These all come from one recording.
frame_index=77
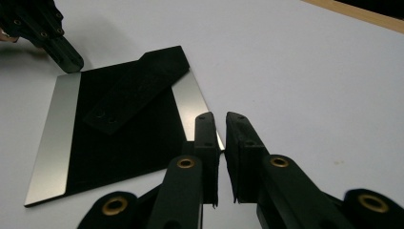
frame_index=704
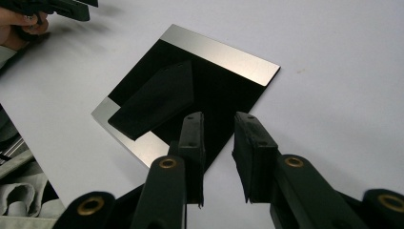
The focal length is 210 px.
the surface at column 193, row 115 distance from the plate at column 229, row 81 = 0.117 metres
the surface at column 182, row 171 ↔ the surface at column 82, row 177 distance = 0.203 metres
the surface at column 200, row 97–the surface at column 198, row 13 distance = 0.139 metres
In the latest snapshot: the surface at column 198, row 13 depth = 0.285 metres
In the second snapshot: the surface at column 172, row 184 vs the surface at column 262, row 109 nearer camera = the surface at column 172, row 184
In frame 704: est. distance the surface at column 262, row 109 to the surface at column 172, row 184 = 0.156 metres
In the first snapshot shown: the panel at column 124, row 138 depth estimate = 0.188 metres
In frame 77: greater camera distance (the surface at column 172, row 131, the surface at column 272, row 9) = the surface at column 272, row 9
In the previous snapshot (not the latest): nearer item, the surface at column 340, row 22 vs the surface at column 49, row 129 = the surface at column 49, row 129
